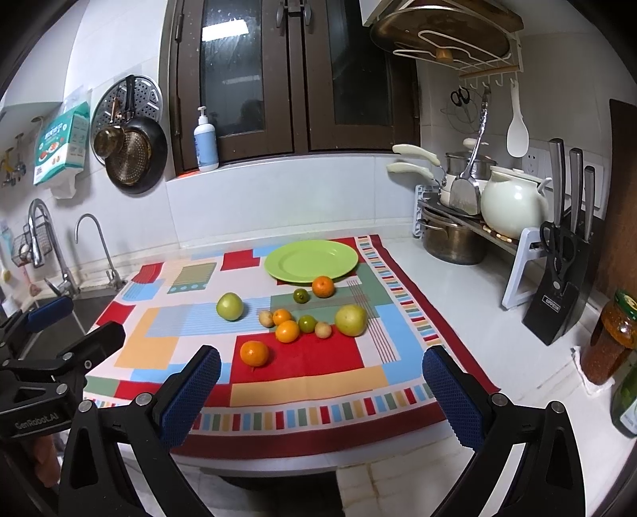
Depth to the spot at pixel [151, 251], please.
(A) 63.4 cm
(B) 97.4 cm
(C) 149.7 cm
(A) 63.4 cm
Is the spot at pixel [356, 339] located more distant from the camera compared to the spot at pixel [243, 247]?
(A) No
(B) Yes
(A) No
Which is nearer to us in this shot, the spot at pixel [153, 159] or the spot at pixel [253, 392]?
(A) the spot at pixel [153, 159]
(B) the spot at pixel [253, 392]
(B) the spot at pixel [253, 392]
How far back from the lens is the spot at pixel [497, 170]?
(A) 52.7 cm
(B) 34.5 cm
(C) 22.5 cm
(B) 34.5 cm
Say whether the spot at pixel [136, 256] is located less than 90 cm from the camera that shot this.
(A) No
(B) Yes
(B) Yes
